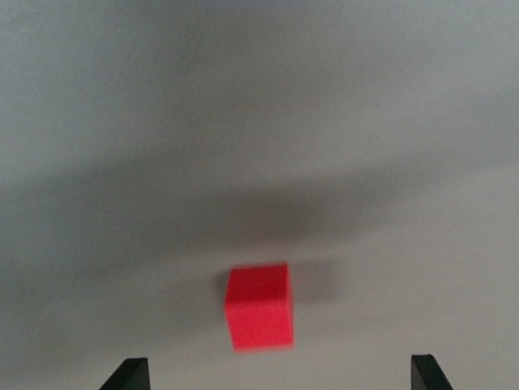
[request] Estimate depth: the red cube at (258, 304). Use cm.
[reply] 23.7 cm.
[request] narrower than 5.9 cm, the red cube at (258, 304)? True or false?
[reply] True.
